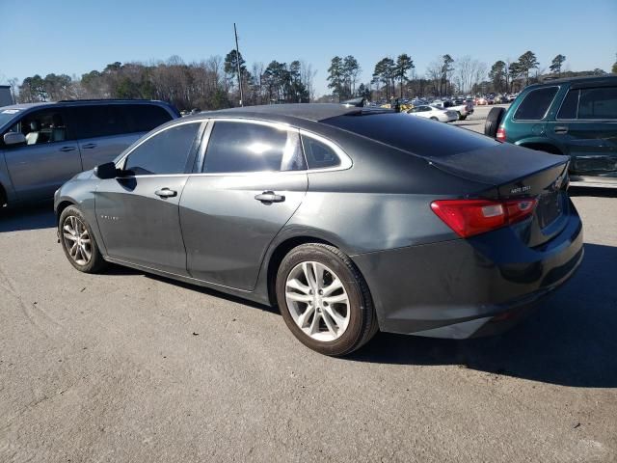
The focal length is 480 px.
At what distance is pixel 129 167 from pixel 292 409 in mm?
2862

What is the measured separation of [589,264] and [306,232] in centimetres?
300

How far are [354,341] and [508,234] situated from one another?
110 centimetres

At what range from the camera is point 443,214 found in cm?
257

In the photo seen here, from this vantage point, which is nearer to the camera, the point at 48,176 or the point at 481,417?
the point at 481,417

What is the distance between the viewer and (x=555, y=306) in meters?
3.66

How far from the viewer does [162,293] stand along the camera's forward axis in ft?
14.4

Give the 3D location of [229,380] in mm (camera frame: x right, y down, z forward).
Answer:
(-481, 911, 2936)

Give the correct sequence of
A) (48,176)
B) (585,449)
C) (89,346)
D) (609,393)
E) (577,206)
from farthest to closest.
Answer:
(48,176), (577,206), (89,346), (609,393), (585,449)

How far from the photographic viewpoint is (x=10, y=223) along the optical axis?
810 cm

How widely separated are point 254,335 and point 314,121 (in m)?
1.59

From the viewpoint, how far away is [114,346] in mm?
3438

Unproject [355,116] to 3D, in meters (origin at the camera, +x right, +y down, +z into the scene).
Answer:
(0.35, -0.86, 3.57)

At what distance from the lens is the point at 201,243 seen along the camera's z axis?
12.1ft

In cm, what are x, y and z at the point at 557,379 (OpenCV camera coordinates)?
(143, 85, 276)

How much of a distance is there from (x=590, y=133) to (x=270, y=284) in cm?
610

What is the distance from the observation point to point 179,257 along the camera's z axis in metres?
3.92

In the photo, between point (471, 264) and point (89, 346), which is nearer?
point (471, 264)

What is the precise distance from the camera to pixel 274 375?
2.96 metres

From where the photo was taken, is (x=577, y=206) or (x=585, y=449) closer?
(x=585, y=449)

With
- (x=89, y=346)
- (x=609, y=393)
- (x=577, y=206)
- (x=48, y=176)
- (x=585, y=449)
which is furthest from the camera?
(x=48, y=176)

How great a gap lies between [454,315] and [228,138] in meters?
2.12

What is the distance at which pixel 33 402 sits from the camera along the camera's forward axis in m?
2.80
